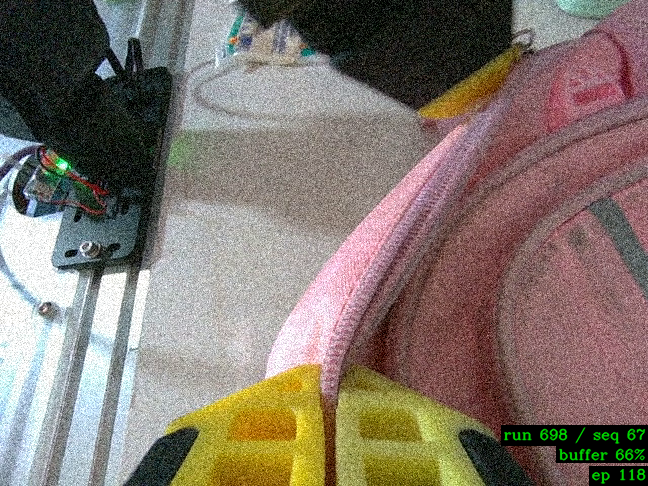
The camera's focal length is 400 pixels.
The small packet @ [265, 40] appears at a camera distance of 355mm.
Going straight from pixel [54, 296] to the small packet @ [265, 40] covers 272mm.
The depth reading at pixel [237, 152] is 316mm.
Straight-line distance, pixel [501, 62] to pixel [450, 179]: 54mm.
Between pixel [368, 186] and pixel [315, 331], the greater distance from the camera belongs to pixel [368, 186].
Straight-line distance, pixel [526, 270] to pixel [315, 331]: 99mm.
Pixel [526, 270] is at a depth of 151mm.
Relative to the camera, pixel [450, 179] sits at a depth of 104mm.
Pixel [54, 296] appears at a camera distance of 287mm.
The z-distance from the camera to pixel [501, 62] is 128mm.
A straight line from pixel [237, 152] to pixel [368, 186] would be 112mm long.
